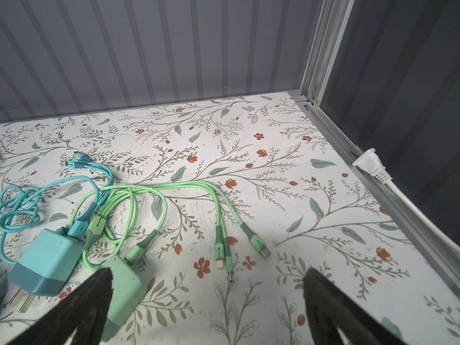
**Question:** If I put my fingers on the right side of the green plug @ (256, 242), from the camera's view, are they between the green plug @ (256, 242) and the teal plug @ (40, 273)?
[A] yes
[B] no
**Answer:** B

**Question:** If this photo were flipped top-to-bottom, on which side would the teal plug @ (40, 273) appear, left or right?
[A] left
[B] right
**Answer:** A

